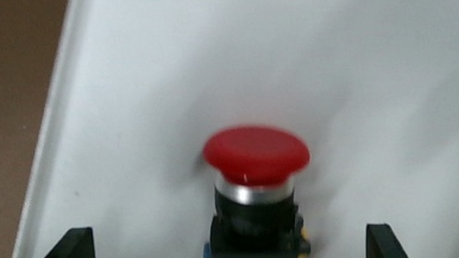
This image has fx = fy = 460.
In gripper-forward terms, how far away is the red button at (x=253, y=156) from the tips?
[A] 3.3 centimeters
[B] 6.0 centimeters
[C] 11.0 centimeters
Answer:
[B] 6.0 centimeters
